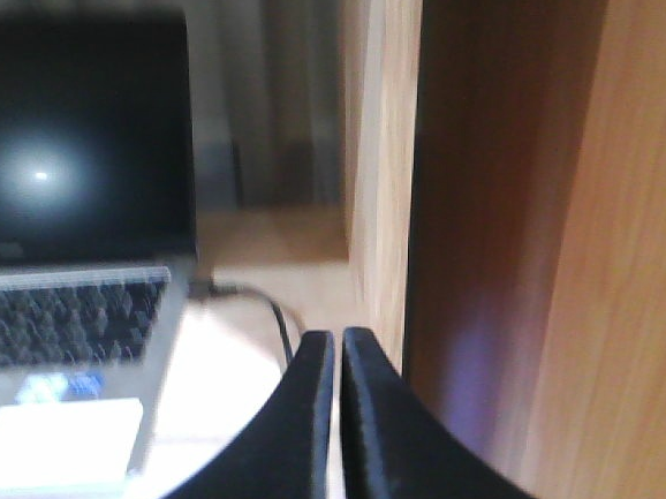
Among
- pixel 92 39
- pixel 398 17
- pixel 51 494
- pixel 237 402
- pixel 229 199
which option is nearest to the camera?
pixel 398 17

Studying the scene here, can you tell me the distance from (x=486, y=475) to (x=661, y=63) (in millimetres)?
259

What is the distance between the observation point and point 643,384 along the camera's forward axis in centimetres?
28.9

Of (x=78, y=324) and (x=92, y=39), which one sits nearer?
(x=78, y=324)

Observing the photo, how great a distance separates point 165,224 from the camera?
0.502 metres

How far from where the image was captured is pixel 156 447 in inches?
13.30

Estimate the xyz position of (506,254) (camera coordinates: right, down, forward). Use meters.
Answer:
(0.130, 0.003, 0.427)

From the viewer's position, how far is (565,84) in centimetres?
33.7

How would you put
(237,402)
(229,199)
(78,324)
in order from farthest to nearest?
(229,199) → (78,324) → (237,402)

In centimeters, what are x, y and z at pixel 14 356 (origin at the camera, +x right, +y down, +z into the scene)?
(-21.2, 7.1, 38.6)

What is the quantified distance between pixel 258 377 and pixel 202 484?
322 millimetres

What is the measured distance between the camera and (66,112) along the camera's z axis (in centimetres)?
49.1

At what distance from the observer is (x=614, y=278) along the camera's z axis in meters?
0.303

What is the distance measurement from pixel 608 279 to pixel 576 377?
0.247 feet

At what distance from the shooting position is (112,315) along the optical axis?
42.3 cm

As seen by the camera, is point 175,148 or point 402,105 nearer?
point 402,105

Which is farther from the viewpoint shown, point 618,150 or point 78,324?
point 78,324

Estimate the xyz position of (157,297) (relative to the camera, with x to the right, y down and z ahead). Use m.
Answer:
(-0.135, 0.037, 0.443)

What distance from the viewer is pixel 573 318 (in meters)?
0.346

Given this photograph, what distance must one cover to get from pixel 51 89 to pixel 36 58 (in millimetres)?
29

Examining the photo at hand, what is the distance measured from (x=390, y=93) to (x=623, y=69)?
121 millimetres

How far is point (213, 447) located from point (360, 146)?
0.207 metres

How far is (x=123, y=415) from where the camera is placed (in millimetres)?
340
